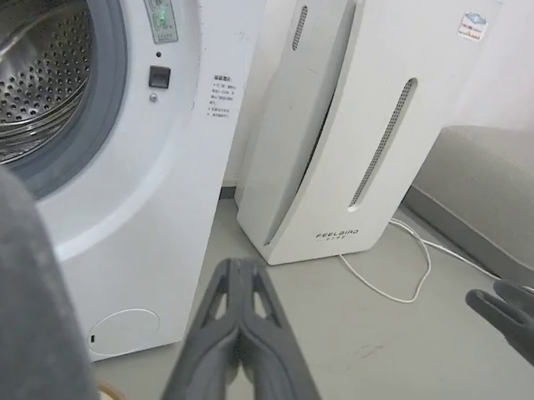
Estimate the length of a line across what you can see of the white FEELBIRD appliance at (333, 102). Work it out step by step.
True span ≈ 39.9 cm
Opposite edges: (271, 82), (436, 137)
Apparent span = sqrt((436 - 271)^2 + (137 - 82)^2) = 174 px
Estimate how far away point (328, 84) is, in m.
0.71
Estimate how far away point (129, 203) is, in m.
0.47
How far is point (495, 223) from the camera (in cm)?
112.8
